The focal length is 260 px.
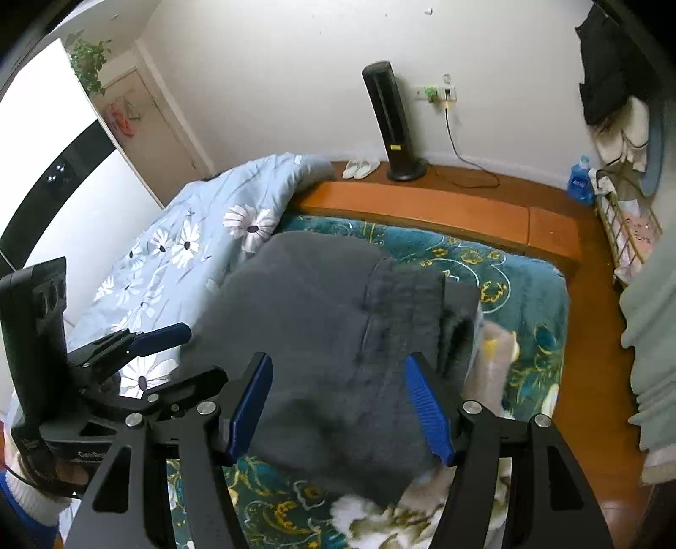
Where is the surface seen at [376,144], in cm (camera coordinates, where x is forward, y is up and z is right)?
(154.2, 98.3, 26.7)

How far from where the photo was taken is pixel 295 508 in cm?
25.8

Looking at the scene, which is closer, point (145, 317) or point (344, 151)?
point (145, 317)

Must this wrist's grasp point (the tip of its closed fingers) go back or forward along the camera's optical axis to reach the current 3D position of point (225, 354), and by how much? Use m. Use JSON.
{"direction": "forward", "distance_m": 0.053}

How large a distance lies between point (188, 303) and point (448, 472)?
53.5 centimetres

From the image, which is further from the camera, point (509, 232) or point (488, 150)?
point (488, 150)

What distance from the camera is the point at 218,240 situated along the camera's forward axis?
540 mm

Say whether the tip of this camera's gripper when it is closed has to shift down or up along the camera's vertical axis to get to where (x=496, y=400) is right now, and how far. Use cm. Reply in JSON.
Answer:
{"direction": "down", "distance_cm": 6.5}

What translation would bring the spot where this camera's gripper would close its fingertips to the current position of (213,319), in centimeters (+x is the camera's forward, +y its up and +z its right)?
(7.6, 1.1, -10.8)

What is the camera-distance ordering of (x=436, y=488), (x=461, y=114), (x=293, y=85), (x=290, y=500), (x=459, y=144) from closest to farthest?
(x=436, y=488) → (x=290, y=500) → (x=461, y=114) → (x=459, y=144) → (x=293, y=85)

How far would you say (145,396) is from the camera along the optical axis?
10.1 cm

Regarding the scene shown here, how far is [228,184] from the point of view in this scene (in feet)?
2.08

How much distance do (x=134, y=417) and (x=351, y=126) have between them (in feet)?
6.07

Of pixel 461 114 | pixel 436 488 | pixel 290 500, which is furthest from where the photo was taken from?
pixel 461 114

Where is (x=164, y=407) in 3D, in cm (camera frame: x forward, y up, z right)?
(10.1, -6.1, -8.9)

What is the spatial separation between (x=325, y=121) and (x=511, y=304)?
1.77m

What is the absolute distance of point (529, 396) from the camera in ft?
0.82

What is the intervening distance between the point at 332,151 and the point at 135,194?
4.782 ft

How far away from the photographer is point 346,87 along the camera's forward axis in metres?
1.25

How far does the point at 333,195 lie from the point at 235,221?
0.25 m

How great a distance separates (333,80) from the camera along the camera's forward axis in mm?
1228

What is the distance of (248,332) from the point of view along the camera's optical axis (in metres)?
0.19

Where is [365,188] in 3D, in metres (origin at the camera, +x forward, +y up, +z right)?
(0.606, 0.252, 0.071)

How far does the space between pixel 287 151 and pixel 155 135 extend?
184.6 centimetres

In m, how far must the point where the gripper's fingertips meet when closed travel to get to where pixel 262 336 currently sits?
0.08

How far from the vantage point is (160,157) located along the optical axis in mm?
2274

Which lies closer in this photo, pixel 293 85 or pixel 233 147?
pixel 293 85
